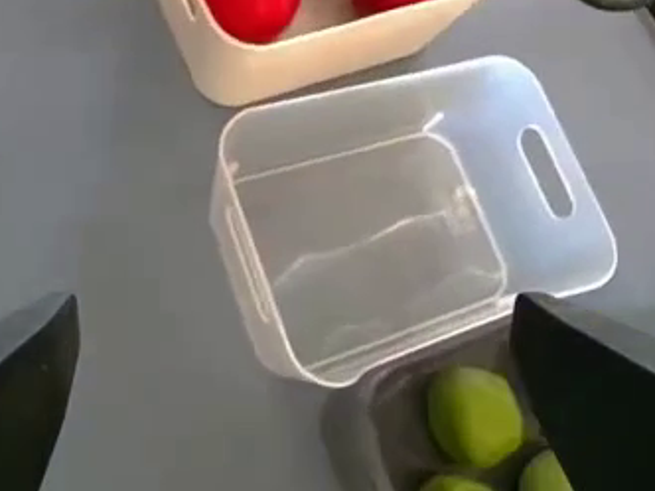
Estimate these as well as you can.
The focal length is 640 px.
so is the lime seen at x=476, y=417 within 48 cm of the fingertips in a straight line or what?

Yes

The opaque white basket seen at x=336, y=44 stays where it is. Does the lime need to be moved left or right to reach it?

left

On screen, is the opaque white basket seen at x=336, y=44 positioned down or up compared with the lime?

up

